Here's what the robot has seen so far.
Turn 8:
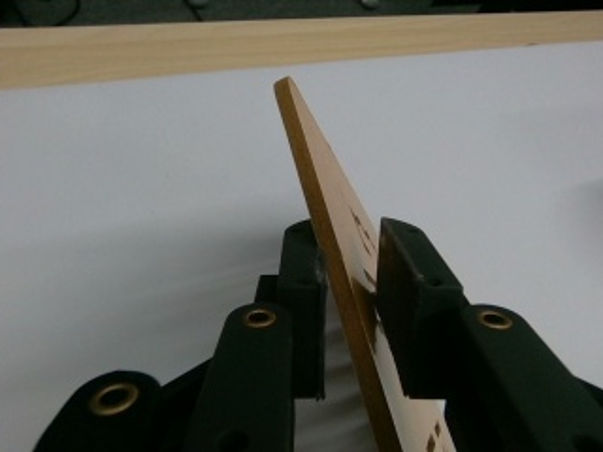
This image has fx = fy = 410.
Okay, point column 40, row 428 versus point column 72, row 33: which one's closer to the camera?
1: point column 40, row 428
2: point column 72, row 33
1: point column 40, row 428
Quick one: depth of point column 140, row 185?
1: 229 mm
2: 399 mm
1: 229 mm
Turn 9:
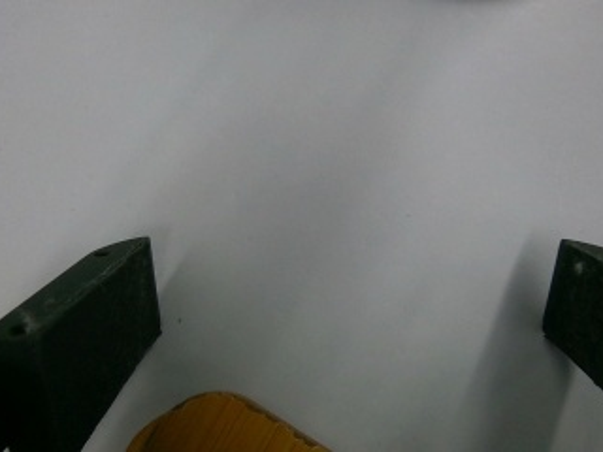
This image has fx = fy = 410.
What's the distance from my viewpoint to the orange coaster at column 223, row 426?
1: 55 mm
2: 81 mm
2: 81 mm
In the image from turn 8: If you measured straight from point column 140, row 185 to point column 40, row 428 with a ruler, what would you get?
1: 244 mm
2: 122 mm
2: 122 mm
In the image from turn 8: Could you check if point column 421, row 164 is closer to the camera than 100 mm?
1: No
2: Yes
1: No
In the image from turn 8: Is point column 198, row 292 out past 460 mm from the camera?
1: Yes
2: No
2: No
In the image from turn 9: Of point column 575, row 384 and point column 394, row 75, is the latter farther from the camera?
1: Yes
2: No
1: Yes
